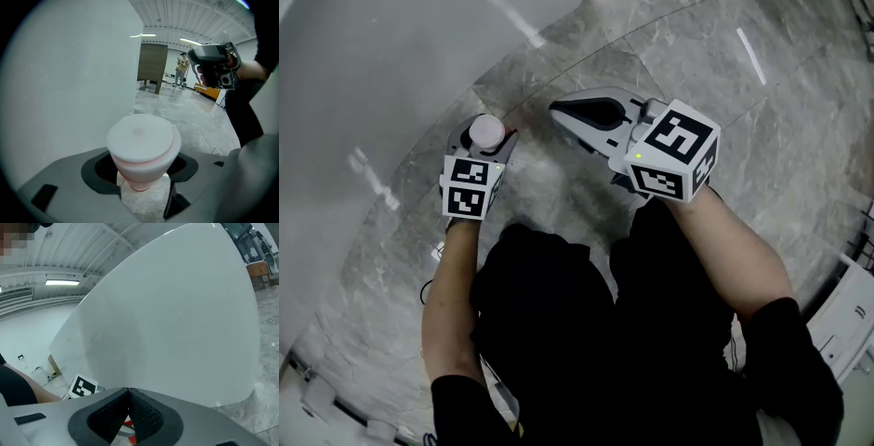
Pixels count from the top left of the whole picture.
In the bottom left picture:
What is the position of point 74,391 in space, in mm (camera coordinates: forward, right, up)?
(144, -130, -115)

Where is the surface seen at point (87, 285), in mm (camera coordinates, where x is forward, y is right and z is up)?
(3515, -2230, 2212)

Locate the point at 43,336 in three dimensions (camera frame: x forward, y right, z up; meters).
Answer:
(2.359, -3.379, 0.014)

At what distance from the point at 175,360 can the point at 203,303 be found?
18.6 centimetres

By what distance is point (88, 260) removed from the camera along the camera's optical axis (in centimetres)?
239.2

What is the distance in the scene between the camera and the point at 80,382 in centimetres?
17.5

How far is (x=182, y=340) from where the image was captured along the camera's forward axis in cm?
26.6

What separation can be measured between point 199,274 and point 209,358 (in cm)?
24.0

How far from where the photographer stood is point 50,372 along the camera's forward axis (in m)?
2.190

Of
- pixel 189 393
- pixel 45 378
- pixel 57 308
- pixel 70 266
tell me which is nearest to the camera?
pixel 189 393

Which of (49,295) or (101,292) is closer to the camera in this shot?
(101,292)

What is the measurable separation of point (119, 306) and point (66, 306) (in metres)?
4.533

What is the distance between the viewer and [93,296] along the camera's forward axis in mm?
349

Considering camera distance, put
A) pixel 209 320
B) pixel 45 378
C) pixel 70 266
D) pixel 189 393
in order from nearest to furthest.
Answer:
pixel 209 320, pixel 189 393, pixel 45 378, pixel 70 266

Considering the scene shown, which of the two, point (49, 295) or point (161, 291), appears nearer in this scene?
point (161, 291)

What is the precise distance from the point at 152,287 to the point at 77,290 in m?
4.721

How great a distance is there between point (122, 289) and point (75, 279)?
398.7cm

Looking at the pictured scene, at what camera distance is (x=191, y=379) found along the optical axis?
28.8 centimetres

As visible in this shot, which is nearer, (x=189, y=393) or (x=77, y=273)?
(x=189, y=393)

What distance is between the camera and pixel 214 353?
240mm

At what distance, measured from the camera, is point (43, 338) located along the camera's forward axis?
2.332 m

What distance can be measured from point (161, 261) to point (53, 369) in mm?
3791

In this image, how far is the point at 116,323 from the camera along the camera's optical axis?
337 millimetres
